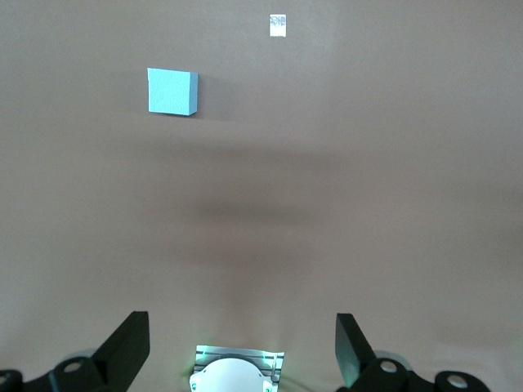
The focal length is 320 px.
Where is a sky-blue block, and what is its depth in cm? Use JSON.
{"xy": [172, 91], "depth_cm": 45.4}
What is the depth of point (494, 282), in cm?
65.3
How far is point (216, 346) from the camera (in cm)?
71.0
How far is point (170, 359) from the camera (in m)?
0.723
